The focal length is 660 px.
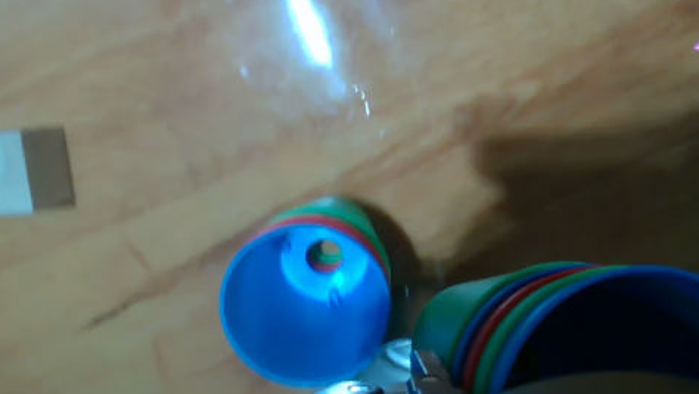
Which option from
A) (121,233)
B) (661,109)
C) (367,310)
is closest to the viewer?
(367,310)

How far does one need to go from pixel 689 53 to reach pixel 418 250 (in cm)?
19.8

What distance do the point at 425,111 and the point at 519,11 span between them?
0.262ft

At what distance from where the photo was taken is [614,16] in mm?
399

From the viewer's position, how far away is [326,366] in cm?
31.6

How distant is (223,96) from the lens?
0.419 metres

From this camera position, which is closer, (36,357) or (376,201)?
(376,201)

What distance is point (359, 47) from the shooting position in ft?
1.344

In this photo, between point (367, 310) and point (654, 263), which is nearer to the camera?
point (367, 310)

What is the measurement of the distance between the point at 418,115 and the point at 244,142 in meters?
0.111

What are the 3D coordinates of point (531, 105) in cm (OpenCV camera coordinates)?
(11.1, -5.6, 41.0)

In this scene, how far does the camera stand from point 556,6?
400 mm

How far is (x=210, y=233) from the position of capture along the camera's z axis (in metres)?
0.434

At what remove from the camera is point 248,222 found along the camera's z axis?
0.432 meters

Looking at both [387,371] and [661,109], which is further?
[387,371]

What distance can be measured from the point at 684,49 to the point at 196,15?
0.959ft

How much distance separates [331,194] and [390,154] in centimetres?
4.5

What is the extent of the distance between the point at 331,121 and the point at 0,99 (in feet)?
0.698

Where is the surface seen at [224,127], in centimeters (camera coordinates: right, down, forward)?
(-7.9, -4.4, 42.2)

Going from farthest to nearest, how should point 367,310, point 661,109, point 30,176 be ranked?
point 661,109 > point 30,176 > point 367,310

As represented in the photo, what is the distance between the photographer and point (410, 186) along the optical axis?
0.423 m

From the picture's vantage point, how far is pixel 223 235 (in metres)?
0.434

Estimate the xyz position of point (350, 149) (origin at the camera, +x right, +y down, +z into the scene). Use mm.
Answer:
(0, -30, 421)
